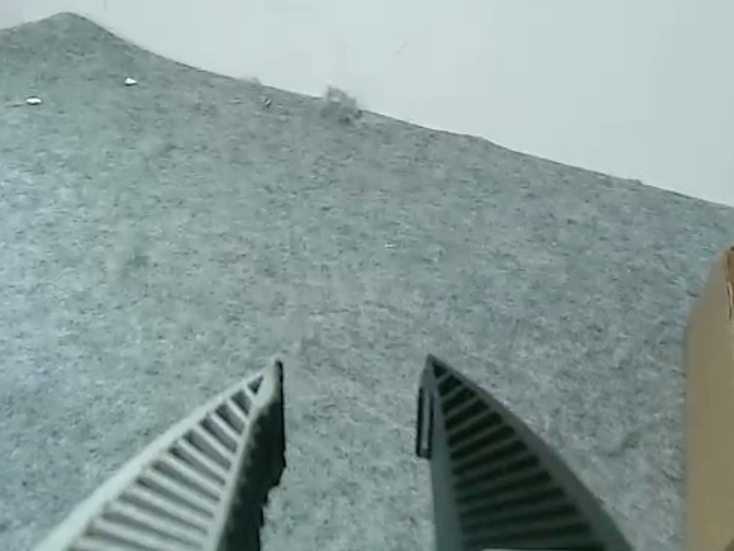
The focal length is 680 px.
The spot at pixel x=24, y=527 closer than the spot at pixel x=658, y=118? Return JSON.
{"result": true}
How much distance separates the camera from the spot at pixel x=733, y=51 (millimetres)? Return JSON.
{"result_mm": 403}
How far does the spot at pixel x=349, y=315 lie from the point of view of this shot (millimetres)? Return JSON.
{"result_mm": 319}
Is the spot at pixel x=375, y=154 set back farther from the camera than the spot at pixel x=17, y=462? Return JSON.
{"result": true}
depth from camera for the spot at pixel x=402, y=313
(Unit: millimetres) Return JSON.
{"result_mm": 326}
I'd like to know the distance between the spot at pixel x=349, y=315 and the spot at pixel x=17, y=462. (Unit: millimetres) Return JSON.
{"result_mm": 148}
